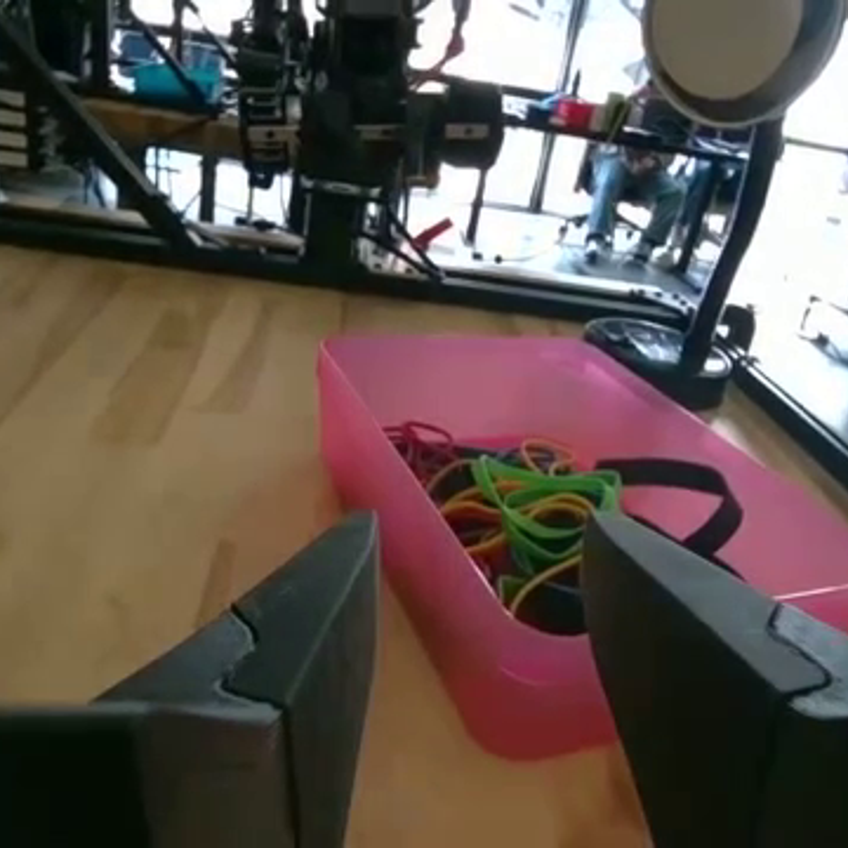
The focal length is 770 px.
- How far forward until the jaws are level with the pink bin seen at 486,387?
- 37.2 centimeters
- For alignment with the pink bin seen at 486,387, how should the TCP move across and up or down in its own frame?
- right 2.8 centimeters, then down 9.7 centimeters
